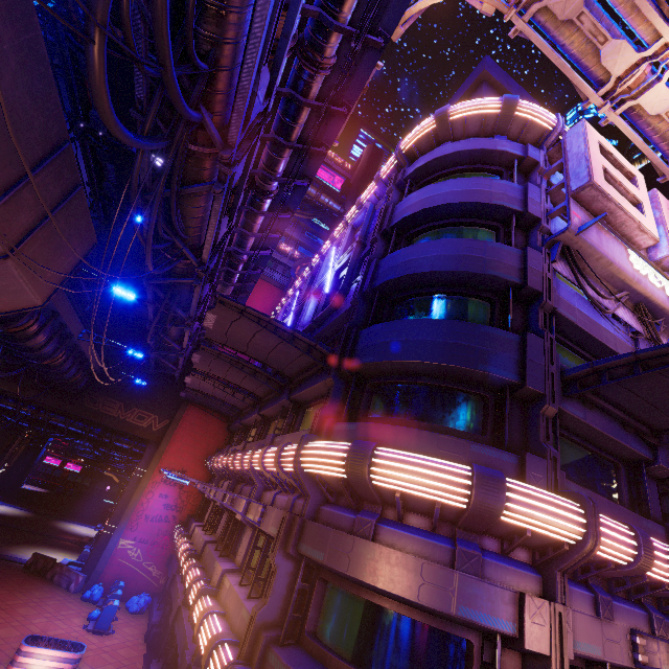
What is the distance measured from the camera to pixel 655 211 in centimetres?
1183

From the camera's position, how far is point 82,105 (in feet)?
54.6

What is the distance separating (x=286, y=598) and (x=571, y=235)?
39.6ft

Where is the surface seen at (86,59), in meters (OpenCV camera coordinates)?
(-2.70, -2.99, 3.63)

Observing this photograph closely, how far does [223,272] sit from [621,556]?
18560mm

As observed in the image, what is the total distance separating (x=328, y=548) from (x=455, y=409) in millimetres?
4214

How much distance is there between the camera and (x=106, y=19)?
3426 millimetres

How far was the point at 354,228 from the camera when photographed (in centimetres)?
1775

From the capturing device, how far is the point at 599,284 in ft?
35.2

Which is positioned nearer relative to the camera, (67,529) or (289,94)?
(289,94)

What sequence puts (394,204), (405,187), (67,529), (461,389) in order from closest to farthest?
(461,389), (394,204), (405,187), (67,529)

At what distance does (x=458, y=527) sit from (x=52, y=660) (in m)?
16.7

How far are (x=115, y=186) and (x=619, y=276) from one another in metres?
21.7

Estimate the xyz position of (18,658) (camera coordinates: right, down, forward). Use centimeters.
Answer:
(-1156, 1183, 1223)

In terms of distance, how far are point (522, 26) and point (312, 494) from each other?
16.3 m

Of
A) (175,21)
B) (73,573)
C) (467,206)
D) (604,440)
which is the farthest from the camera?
(73,573)

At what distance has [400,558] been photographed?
20.4 feet

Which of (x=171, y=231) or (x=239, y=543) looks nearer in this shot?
(x=171, y=231)

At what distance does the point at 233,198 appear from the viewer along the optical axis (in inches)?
498

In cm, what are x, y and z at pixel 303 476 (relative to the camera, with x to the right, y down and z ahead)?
(-77, 354, 835)

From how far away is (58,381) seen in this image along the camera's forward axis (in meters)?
20.8

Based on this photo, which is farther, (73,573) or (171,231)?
(73,573)

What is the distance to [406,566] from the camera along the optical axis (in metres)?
6.14
